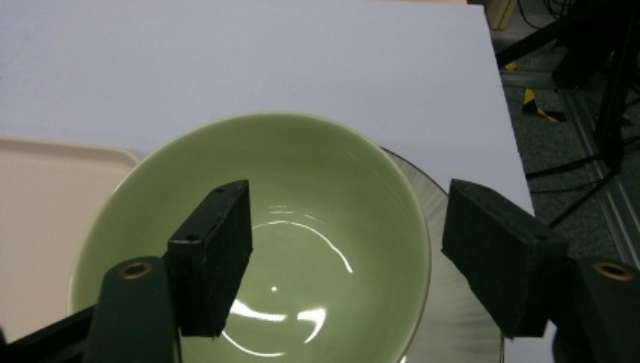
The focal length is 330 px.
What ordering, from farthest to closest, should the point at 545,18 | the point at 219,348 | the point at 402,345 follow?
1. the point at 545,18
2. the point at 219,348
3. the point at 402,345

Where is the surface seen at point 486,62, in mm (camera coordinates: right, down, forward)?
(138, -98, 270)

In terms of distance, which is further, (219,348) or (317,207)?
(317,207)

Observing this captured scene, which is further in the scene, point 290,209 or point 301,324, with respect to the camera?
point 290,209

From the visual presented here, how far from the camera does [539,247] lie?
6.5 cm

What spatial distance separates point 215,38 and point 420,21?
0.20 m

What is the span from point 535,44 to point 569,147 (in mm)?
401

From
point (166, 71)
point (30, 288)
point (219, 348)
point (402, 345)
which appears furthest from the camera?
point (166, 71)

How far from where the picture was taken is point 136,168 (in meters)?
0.13

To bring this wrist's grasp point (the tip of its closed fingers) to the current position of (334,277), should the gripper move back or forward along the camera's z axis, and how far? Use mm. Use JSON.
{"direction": "forward", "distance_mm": 54}

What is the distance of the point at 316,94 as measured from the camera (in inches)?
10.06

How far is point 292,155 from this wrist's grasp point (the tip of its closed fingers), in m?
0.06

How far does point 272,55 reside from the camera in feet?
0.94

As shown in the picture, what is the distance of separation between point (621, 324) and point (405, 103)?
211 millimetres

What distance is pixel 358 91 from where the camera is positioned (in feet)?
0.84

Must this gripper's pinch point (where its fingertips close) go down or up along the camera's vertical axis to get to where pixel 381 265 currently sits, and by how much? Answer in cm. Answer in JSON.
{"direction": "down", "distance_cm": 3.2}

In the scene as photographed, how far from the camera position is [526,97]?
136.2 centimetres

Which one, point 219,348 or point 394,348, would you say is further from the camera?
point 219,348

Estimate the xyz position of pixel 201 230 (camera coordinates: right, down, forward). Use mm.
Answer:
(-25, 11, 71)

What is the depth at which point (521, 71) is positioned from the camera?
4.703ft

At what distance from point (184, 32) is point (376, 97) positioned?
0.20 meters

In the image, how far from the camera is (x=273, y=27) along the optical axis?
31.4 centimetres

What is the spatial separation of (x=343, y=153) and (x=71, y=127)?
222 millimetres

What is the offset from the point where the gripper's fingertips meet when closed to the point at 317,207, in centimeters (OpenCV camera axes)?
(-1.0, 0.8, 6.5)

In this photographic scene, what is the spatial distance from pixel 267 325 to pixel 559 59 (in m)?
1.80

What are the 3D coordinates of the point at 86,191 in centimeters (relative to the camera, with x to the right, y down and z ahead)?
(-15.0, 0.7, 21.0)

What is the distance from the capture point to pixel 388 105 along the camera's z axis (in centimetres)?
24.5
